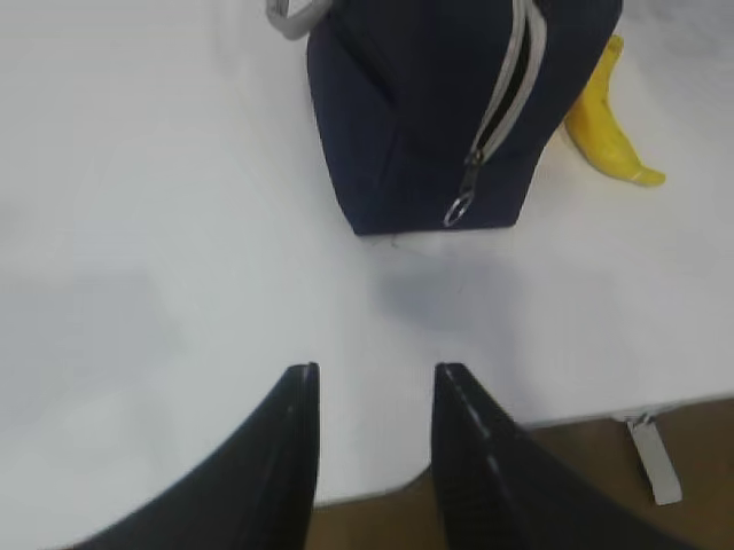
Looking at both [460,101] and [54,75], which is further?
[54,75]

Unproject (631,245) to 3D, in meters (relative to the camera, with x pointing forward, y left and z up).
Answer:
(0.472, -0.220, 0.009)

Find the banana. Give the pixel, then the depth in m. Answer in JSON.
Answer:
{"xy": [607, 131], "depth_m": 0.495}

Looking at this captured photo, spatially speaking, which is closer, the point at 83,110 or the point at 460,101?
the point at 460,101

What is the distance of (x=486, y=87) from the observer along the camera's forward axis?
298mm

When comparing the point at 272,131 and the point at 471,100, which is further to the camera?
the point at 272,131

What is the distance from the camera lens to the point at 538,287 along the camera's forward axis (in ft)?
1.43

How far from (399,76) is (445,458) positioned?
0.822 feet

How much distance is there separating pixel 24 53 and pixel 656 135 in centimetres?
57.8

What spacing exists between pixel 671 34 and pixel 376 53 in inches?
19.14

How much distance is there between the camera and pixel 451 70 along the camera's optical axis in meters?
0.29

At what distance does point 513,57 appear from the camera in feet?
0.94

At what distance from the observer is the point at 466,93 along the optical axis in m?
0.30

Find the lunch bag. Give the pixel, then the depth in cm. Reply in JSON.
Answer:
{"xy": [447, 103], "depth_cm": 30.8}

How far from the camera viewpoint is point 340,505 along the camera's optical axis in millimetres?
330

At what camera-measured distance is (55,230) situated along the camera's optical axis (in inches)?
15.66

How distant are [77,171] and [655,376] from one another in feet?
1.49

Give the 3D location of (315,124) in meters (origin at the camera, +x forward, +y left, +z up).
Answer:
(0.493, 0.045, 0.115)

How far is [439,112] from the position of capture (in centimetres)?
31.3
